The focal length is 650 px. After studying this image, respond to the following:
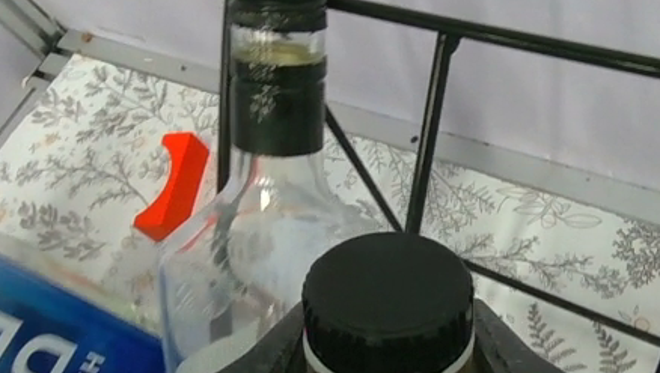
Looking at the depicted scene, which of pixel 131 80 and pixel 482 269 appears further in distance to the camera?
pixel 131 80

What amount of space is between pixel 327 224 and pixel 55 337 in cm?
10.1

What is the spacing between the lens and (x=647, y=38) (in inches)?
10.51

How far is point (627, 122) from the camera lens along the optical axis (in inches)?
12.64

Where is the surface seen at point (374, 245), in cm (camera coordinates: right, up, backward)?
(0.9, -1.1, -12.3)

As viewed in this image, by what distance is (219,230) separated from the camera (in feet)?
0.71

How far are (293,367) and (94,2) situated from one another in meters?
0.55

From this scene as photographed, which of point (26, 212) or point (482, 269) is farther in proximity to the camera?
point (26, 212)

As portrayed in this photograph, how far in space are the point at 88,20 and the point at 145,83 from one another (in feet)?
0.35

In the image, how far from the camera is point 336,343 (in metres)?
0.11

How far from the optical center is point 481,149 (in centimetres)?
41.3

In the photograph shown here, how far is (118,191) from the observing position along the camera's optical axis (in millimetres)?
514

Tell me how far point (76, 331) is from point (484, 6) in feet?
0.73

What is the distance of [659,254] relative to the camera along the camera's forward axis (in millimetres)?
331

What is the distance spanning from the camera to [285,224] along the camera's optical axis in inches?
8.27

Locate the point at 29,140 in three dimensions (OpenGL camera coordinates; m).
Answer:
(-0.256, 0.038, -0.589)

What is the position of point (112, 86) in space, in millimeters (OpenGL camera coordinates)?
(-184, 84, -585)

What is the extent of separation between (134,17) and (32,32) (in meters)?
0.17

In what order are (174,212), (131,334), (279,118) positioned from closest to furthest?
1. (279,118)
2. (131,334)
3. (174,212)

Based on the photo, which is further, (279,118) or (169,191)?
(169,191)

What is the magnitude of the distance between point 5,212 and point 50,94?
121mm

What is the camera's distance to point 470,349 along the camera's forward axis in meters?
0.12

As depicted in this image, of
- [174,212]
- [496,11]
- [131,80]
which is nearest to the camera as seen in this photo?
[496,11]
